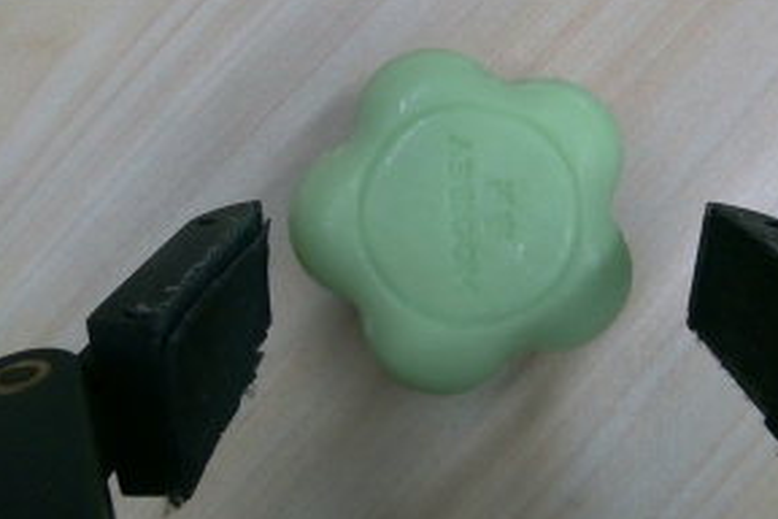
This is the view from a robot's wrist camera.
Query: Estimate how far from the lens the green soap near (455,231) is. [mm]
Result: Its depth is about 100 millimeters.
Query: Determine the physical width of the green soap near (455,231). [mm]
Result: Close to 57 millimeters.
